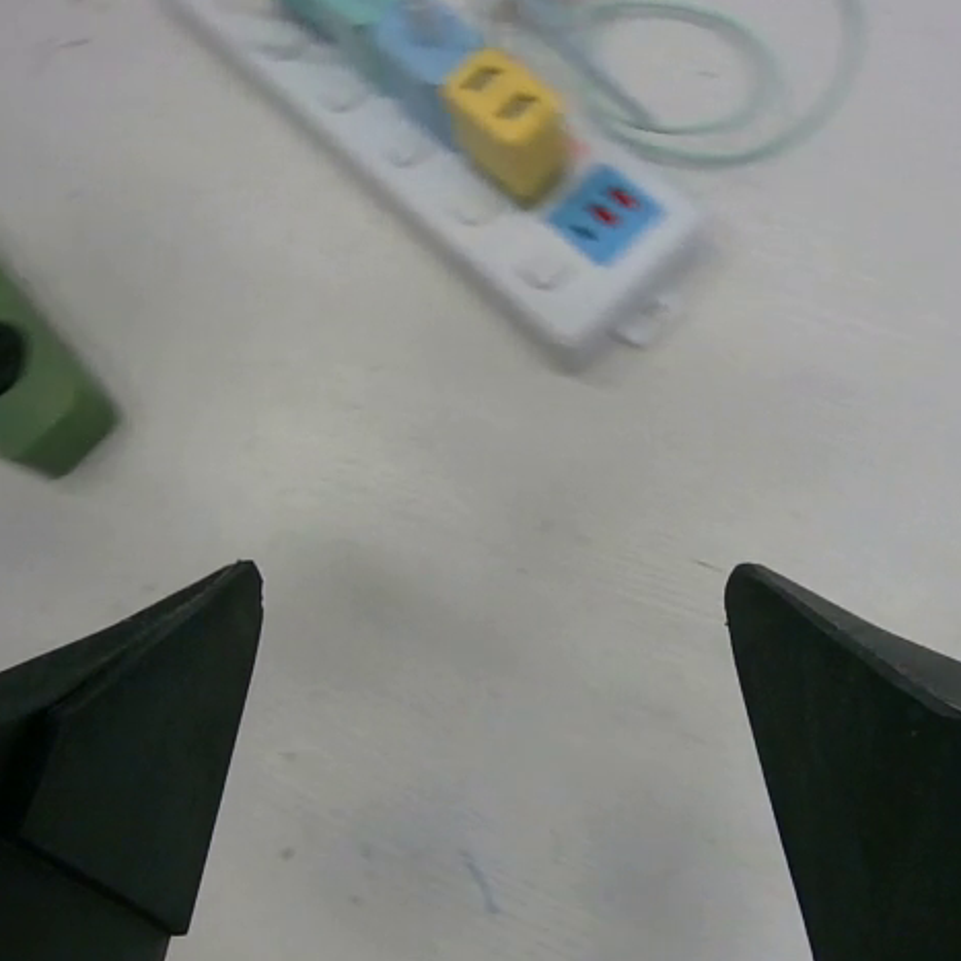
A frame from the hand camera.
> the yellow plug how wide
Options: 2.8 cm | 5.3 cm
5.3 cm
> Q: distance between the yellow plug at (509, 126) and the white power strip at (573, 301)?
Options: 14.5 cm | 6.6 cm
6.6 cm
